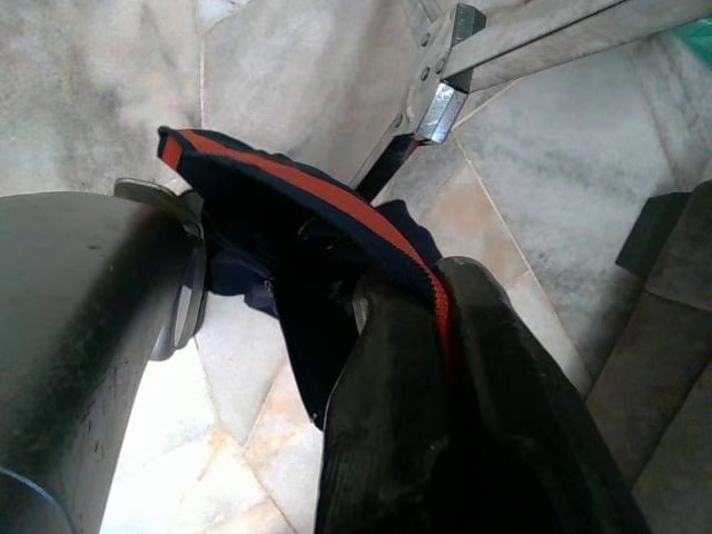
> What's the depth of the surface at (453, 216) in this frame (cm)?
60.4
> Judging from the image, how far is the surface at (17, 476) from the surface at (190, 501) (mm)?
623
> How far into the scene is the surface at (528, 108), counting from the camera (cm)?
59.3
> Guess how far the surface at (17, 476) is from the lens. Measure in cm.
9.8
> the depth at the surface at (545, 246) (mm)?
653
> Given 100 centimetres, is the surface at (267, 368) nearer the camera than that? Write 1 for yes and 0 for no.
1
